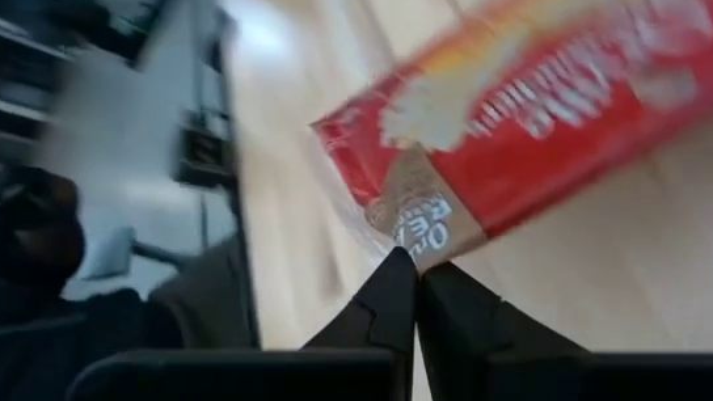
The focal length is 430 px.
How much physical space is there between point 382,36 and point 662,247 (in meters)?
0.205

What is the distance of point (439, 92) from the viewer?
0.114 metres

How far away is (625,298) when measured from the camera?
0.481ft

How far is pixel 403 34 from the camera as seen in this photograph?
0.866 ft

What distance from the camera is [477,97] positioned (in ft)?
0.350

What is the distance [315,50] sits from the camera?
336mm

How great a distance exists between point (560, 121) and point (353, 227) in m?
0.178

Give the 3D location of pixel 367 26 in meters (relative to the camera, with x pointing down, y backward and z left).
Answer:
(-0.121, -0.292, -0.008)

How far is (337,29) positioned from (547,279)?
23.9cm

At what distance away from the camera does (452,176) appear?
98mm

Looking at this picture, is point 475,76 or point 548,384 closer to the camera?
point 548,384

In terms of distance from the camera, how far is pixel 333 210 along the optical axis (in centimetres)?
27.9

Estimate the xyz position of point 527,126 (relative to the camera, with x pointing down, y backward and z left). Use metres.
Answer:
(-0.017, -0.096, -0.040)

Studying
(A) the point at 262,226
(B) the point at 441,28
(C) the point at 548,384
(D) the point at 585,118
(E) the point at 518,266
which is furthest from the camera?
(A) the point at 262,226

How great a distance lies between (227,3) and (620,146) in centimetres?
52.4

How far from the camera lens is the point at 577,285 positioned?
160mm

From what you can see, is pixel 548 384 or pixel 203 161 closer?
pixel 548 384

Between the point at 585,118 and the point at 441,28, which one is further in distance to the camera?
the point at 441,28

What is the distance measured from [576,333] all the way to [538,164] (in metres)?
0.098

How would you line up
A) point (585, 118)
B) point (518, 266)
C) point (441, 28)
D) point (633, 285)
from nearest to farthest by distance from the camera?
point (585, 118) → point (633, 285) → point (518, 266) → point (441, 28)

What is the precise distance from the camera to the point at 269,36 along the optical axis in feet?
1.328

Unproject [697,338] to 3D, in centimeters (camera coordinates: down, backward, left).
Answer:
(4.4, -13.0, -10.8)

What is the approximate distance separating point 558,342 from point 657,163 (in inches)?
4.88
